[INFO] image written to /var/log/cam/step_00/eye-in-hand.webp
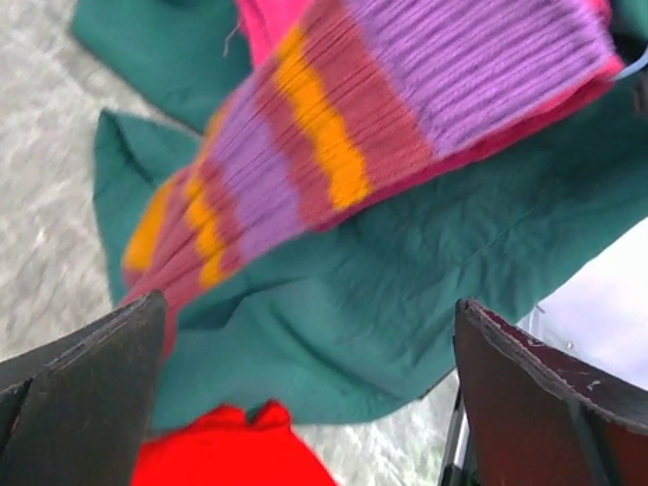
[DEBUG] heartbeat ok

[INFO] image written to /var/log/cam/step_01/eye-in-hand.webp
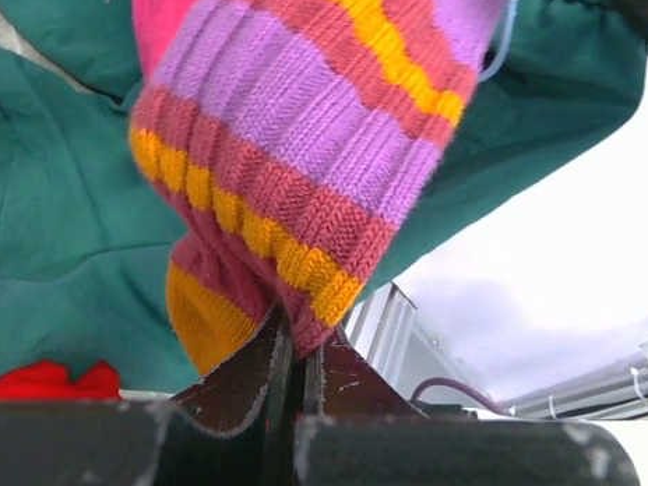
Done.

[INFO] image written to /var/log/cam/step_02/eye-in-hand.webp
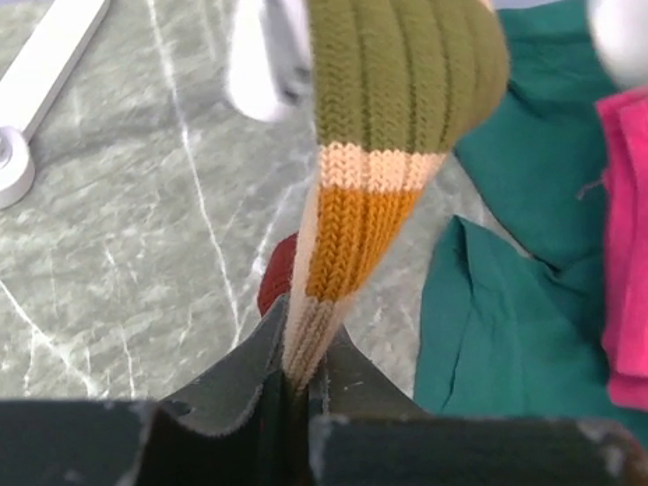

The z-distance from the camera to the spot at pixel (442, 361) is 45 cm.
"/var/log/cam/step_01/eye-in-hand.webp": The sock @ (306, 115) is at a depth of 11 cm.
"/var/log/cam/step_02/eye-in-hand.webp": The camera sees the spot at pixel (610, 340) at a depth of 40 cm.
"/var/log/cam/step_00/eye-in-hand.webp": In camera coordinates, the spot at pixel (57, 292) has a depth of 36 cm.
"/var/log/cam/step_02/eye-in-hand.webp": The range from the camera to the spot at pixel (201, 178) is 43 cm.
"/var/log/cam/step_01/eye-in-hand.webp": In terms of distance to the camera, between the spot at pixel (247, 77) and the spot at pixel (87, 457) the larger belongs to the spot at pixel (247, 77).
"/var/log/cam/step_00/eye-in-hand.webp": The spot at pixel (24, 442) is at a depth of 8 cm.
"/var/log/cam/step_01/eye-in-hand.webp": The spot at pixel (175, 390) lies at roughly 35 cm from the camera.
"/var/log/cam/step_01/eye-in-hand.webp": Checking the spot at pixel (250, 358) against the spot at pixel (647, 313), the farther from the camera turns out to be the spot at pixel (647, 313).
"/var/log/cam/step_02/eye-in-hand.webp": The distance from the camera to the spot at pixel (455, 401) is 44 cm.
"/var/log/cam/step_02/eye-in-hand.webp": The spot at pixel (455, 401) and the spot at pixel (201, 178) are 27 cm apart.
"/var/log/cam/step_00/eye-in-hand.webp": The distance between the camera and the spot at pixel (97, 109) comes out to 46 cm.
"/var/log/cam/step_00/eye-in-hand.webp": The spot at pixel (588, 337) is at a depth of 67 cm.
